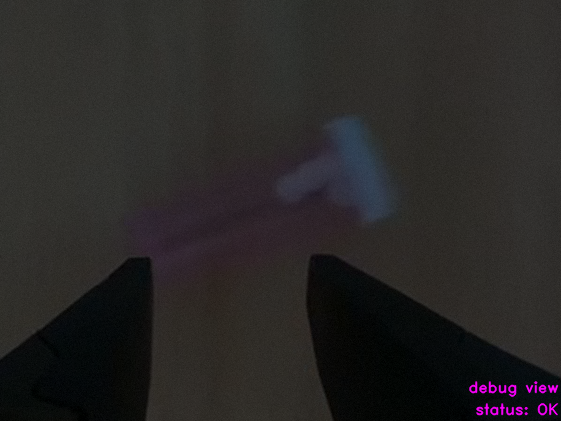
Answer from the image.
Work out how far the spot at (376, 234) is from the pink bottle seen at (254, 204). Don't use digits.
thirty-three millimetres
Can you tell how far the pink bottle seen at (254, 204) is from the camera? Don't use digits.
one hundred sixty-four millimetres
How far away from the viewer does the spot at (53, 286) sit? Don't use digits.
one hundred fifty-eight millimetres
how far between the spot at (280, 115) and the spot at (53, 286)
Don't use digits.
seventy-seven millimetres
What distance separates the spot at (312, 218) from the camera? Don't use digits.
one hundred sixty-six millimetres
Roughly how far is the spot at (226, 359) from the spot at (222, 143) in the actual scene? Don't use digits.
fifty-seven millimetres
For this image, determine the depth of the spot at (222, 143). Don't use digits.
one hundred sixty-three millimetres
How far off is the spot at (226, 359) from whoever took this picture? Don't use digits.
one hundred sixty-three millimetres
